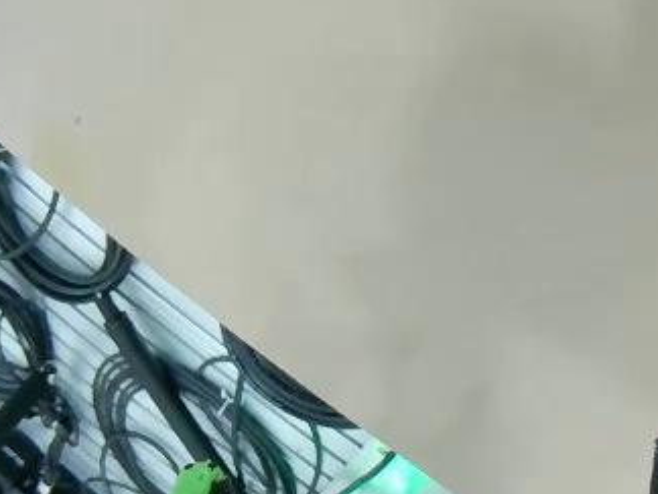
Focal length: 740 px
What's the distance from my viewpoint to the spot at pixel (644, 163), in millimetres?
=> 244mm
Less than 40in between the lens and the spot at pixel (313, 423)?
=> yes
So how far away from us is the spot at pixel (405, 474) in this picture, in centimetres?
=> 57.3cm
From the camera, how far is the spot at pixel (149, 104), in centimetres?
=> 33.2cm
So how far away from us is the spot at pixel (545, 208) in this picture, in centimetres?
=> 27.0cm
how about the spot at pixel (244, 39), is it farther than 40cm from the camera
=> no
